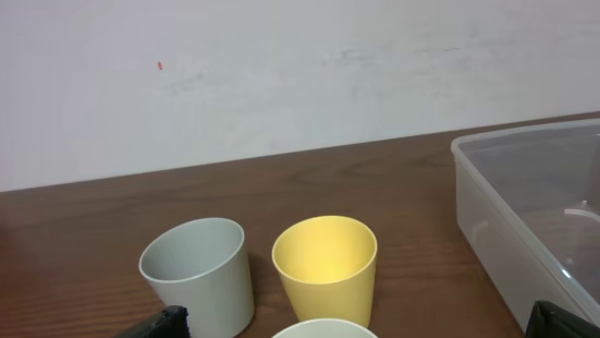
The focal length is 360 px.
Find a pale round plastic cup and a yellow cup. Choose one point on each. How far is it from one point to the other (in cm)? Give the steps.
Pale round plastic cup: pixel (194, 265), depth ≈ 30.6 cm
Yellow cup: pixel (325, 249), depth ≈ 29.9 cm
Difference in the image plane ≈ 11.5 cm
Depth difference = 30.6 - 29.9 = 0.7 cm
Distance = √(difference in the image plane² + depth difference²) = √(11.5² + 0.7²) = 11.5 cm
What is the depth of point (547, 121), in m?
0.606
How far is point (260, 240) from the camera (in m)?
0.404
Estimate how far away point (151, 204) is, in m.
0.494
